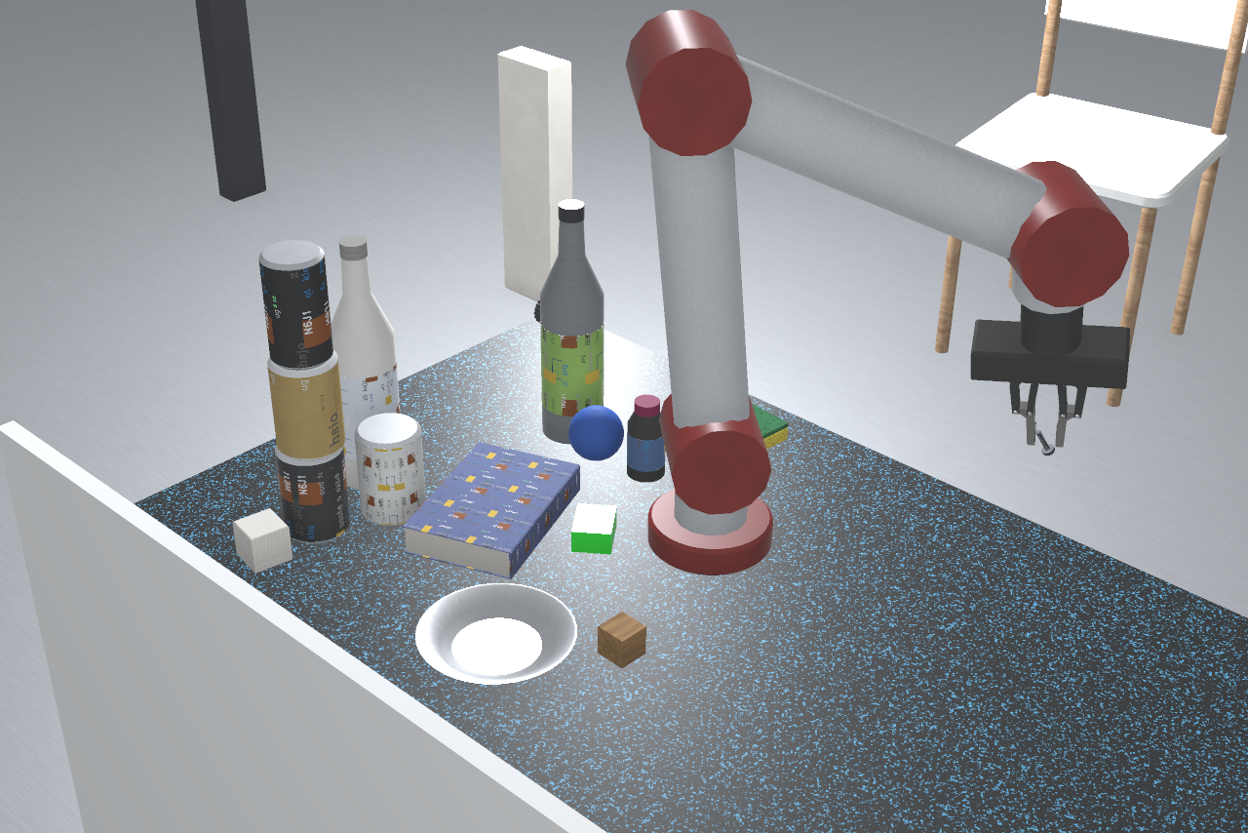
Give me the depth of the cube at (262, 540).
=> 1.76 m
Distance of pixel (994, 294) from the lens?
=> 3.73 m
Range to the plate at (495, 633)?
=> 1.68 m
Out of pixel (470, 542) and pixel (820, 192), which is closer in?
=> pixel (470, 542)
Calculate the distance from pixel (994, 294) to the ball at (596, 433).
=> 2.03 m
Tell which is farther away: pixel (601, 380) or pixel (309, 399).
=> pixel (601, 380)
Check whether pixel (613, 327) lies at a greater depth than the book at (492, 509).
=> yep
depth from camera for the ball at (596, 433)
=> 1.93 m
